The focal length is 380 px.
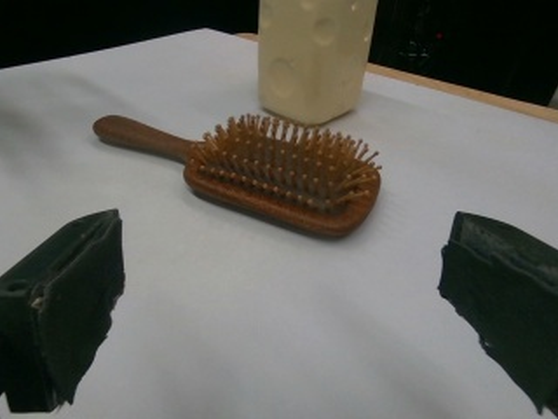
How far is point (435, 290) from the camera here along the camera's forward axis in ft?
0.68

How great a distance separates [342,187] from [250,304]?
0.09 metres

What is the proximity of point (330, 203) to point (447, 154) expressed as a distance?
0.493ft

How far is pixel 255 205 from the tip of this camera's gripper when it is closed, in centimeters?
12.6

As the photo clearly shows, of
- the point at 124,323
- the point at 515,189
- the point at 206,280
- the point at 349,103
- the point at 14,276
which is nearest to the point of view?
the point at 14,276

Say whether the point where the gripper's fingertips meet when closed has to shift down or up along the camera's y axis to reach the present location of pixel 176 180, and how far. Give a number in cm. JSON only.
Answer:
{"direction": "up", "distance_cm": 2.8}

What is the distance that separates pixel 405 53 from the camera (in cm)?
173.3

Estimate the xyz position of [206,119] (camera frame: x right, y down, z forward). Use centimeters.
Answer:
(-7.1, -8.7, 36.3)

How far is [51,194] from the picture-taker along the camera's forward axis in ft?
0.84

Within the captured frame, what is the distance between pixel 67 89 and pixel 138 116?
125mm

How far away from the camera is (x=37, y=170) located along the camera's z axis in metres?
0.28

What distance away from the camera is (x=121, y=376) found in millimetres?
156

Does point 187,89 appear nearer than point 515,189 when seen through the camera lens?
No

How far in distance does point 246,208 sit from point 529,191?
20.3cm

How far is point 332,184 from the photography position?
0.23m

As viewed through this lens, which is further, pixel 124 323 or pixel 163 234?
pixel 163 234

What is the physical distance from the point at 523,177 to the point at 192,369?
27.8cm

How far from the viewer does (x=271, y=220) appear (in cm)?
24.5

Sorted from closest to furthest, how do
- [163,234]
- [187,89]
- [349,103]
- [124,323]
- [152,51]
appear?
[124,323] < [163,234] < [349,103] < [187,89] < [152,51]

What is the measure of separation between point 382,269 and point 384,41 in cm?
160.4

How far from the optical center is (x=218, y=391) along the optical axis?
15.4 centimetres

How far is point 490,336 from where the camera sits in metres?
0.08

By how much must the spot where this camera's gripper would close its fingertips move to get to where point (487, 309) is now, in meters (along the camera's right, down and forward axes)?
(0.044, 0.014, -0.032)

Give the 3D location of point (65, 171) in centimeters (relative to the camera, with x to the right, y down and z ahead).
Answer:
(-16.5, -2.9, 27.8)

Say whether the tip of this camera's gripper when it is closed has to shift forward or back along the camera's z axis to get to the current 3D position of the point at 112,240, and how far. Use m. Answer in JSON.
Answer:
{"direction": "back", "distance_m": 0.031}

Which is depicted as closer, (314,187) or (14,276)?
(14,276)

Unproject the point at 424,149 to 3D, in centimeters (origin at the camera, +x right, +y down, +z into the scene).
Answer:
(12.1, -5.1, 33.1)
